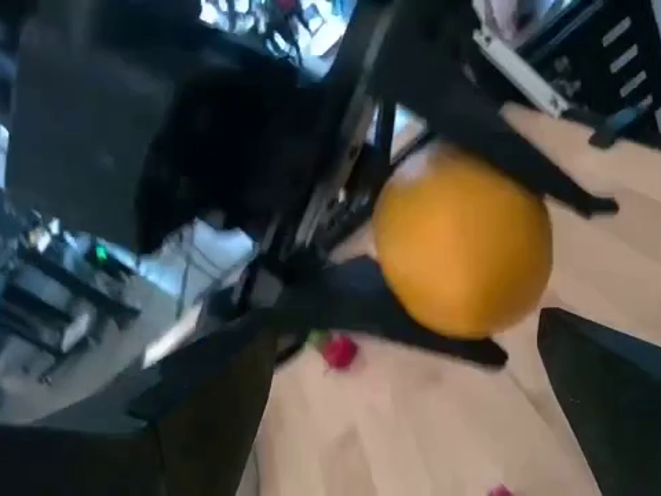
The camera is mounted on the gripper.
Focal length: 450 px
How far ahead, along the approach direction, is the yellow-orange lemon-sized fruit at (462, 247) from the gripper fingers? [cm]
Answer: Around 1.7 cm.
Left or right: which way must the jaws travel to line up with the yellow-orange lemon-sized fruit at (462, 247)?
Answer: Right.
